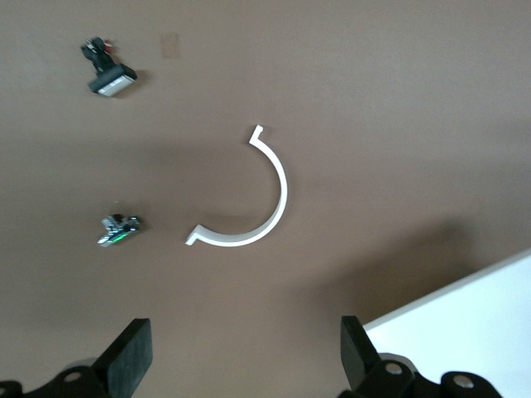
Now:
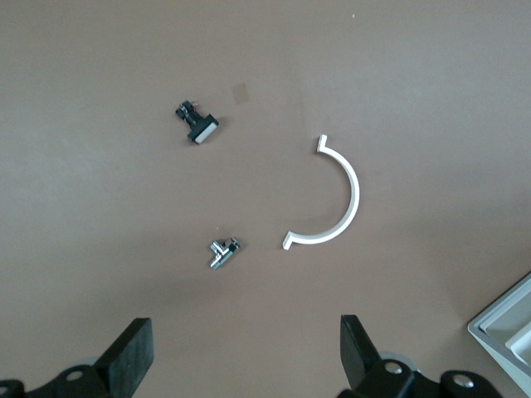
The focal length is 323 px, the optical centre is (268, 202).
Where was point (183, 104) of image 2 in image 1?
[92, 41]
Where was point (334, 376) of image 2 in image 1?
[218, 380]
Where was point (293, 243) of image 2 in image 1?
[198, 240]
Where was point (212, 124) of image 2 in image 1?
[125, 78]
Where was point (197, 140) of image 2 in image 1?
[104, 92]
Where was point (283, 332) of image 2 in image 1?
[171, 328]
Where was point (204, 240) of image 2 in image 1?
[98, 212]
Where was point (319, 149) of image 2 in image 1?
[251, 141]
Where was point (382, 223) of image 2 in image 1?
[306, 241]
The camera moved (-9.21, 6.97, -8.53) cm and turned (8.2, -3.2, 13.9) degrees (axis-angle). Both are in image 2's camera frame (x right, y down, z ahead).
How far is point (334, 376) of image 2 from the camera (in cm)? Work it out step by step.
Same point in image 1: (218, 380)
Lens distortion: small
With the camera's turn undone = (218, 380) rotated by (-8.2, 3.2, -13.9) degrees = (286, 450)
Parallax in y = 450 - 376 = 74 px
Pixels from centre = 450 - 202 = 248 px
Depth = (focal length × move down - pixels from centre × move ahead) / parallax = (323 × 6.97 - 248 × (-8.53)) / 74 = (2251.31 - (-2115.44)) / 74 = 4366.75 / 74 = 59.0 cm
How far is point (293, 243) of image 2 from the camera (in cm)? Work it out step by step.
Same point in image 1: (198, 240)
Lens distortion: small
With the camera's turn undone = (198, 240) rotated by (-8.2, 3.2, -13.9) degrees = (232, 301)
Parallax in x = 232 - 293 = -61 px
Pixels from centre = 232 - 268 = -36 px
Depth = (focal length × move right - pixels from centre × move ahead) / parallax = (323 × (-9.21) - (-36) × (-8.53)) / (-61) = (-2974.83 - 307.08) / (-61) = -3281.91 / (-61) = 53.8 cm
